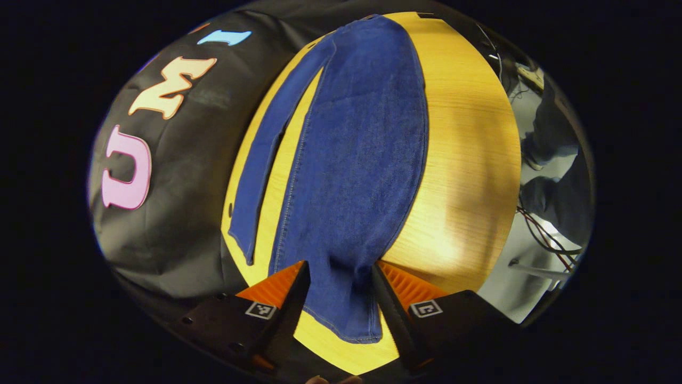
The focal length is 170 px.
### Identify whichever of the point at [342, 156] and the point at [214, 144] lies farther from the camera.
The point at [214, 144]

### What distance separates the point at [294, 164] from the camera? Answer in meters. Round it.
Roughly 0.25 m

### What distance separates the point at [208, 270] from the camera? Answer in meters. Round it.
Roughly 0.51 m

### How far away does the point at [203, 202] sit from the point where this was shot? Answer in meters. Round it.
Roughly 0.53 m

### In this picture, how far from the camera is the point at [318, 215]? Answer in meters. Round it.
Roughly 0.20 m

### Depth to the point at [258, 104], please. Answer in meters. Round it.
Roughly 0.58 m

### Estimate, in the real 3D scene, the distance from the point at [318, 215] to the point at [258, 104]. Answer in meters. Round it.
Roughly 0.70 m

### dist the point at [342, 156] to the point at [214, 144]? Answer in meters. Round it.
Roughly 0.62 m

